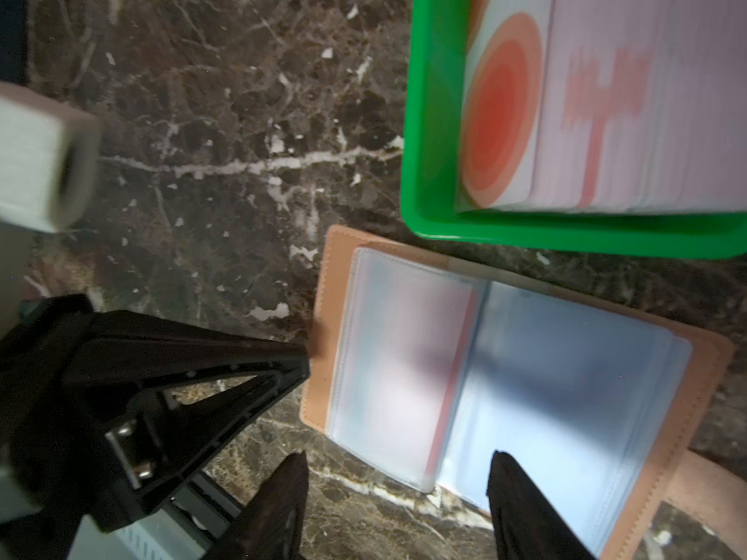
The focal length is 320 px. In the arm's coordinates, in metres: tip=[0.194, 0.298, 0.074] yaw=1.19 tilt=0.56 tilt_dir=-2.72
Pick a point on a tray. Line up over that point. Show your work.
Tray: at (431, 120)
Spot straight below the gripper: (445, 396)
Error right in the picture ≈ 0.001 m
Error up in the picture ≈ 0.105 m
Picture right, in the arm's axes = (cos(yaw), sin(yaw)) = (cos(1.19), sin(1.19)) = (0.372, 0.928)
Picture up, in the arm's axes = (-sin(yaw), cos(yaw)) = (-0.928, 0.372)
Move = error right * picture right + error up * picture up = 0.001 * (0.372, 0.928) + 0.105 * (-0.928, 0.372) = (-0.097, 0.040) m
Target = tip + move = (0.194, 0.298) + (-0.097, 0.040) = (0.097, 0.338) m
Distance to move = sqrt((-0.097)^2 + 0.040^2) = 0.105 m
Already lined up (within 0.02 m)? 0.105 >= 0.02, so no
